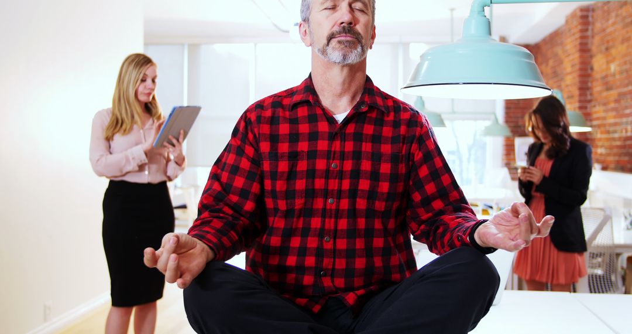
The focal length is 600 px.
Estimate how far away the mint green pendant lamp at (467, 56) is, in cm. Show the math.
Edge pixels: (401, 89), (551, 89)
True span ≈ 35.6 cm
Span in the image = 551 − 401 = 150 px
Depth = focal length × true span ÷ span in the image = 600 × 35.6 ÷ 150 = 142.4 cm
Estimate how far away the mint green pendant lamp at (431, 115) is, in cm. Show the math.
Edge pixels: (416, 97), (442, 127)
True span ≈ 32.2 cm
Span in the image = √((442 − 416)² + (127 − 97)²) = 40 px
Depth = focal length × true span ÷ span in the image = 600 × 32.2 ÷ 40 = 483.0 cm
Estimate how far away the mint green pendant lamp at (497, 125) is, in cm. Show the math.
Edge pixels: (493, 117), (512, 135)
True span ≈ 30.4 cm
Span in the image = √((512 − 493)² + (135 − 117)²) = 26 px
Depth = focal length × true span ÷ span in the image = 600 × 30.4 ÷ 26 = 701.5 cm
